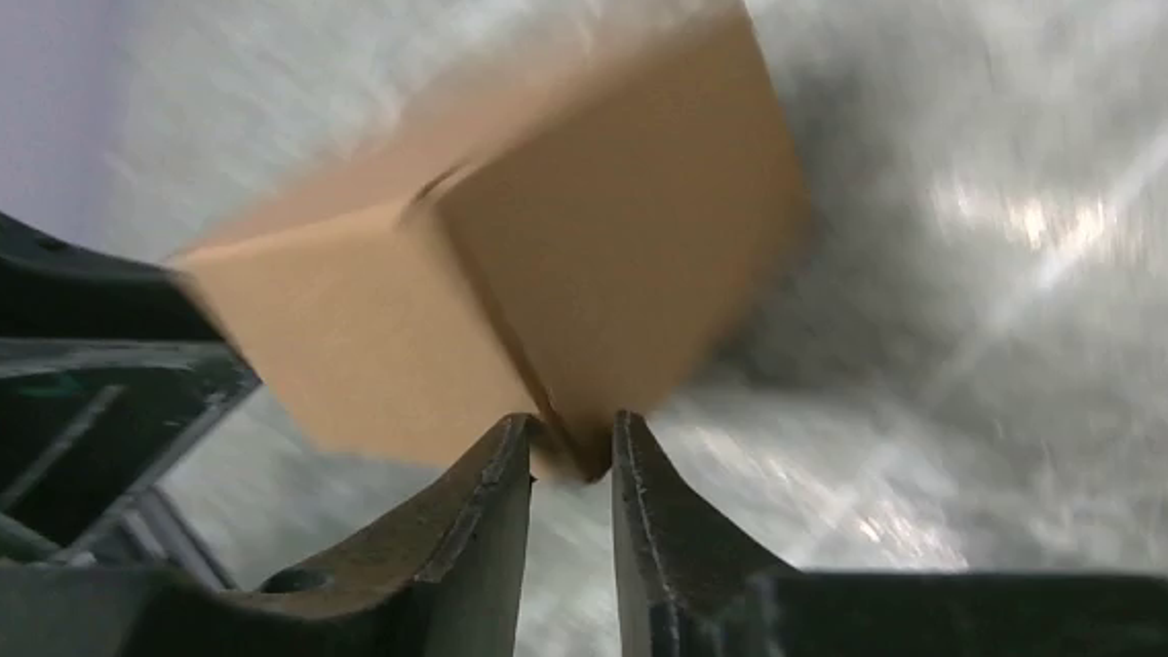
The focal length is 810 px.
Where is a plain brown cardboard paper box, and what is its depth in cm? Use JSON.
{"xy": [569, 224], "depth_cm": 14.1}
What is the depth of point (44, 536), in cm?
22.2
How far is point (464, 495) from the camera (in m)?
0.102
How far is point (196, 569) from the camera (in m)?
0.459
